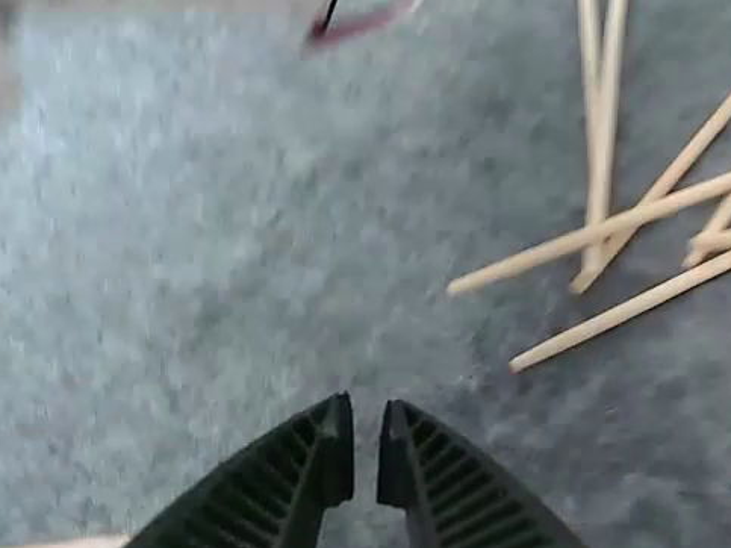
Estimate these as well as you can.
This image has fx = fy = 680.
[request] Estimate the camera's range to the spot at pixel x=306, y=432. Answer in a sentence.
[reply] Its depth is about 0.126 metres.
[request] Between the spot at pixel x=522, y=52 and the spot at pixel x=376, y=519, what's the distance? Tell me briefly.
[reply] About 0.206 metres, straight-line.
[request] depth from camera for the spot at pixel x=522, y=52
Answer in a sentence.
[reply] The depth is 0.302 metres.
